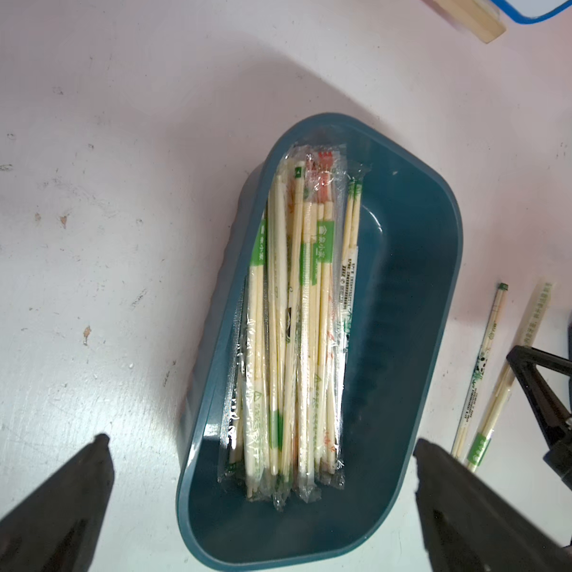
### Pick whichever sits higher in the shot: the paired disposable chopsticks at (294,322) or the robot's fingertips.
the paired disposable chopsticks at (294,322)

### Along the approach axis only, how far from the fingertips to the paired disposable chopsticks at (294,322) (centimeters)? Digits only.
12.2

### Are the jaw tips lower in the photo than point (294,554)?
no

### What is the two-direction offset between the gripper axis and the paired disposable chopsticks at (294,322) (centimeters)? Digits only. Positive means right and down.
[2.5, 3.5]

